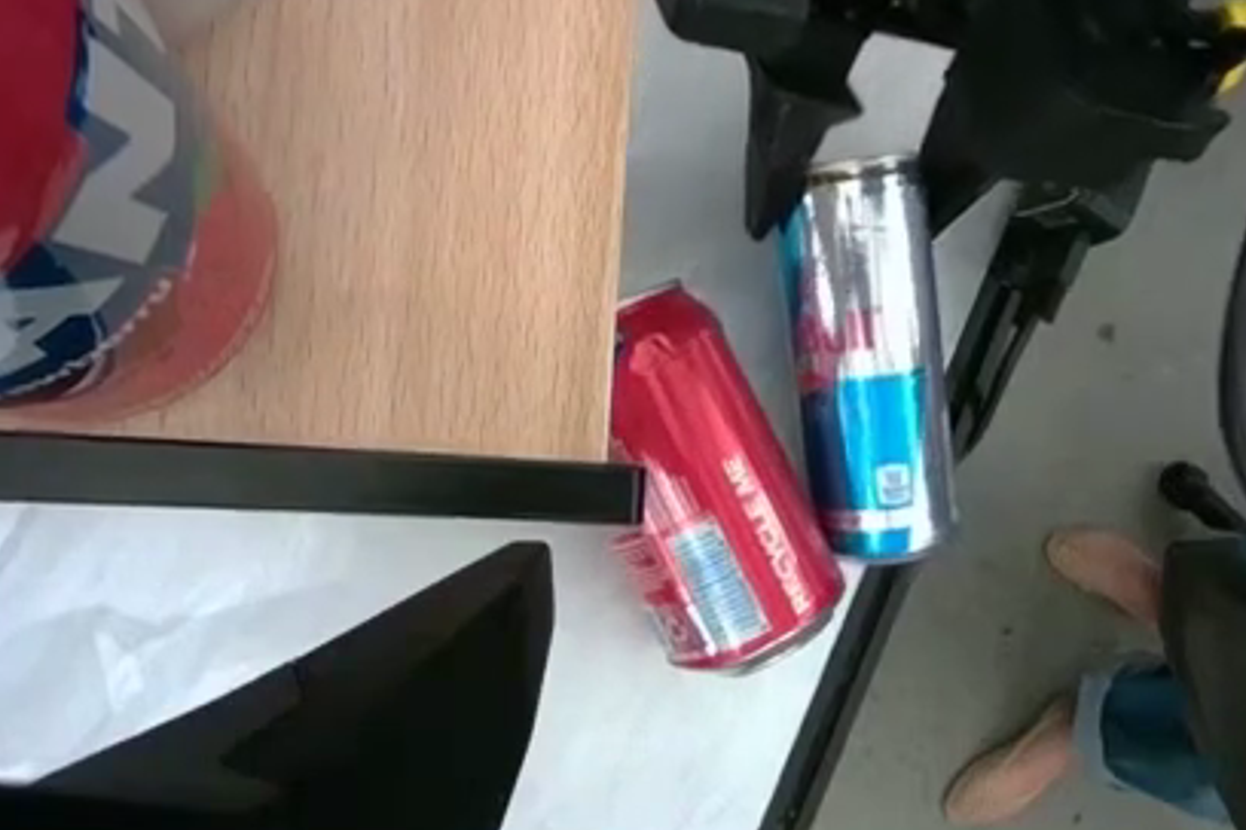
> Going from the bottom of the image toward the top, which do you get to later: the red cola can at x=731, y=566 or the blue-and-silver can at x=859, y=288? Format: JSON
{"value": "the blue-and-silver can"}
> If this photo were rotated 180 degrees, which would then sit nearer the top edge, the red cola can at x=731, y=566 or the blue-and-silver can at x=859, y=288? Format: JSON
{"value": "the red cola can"}
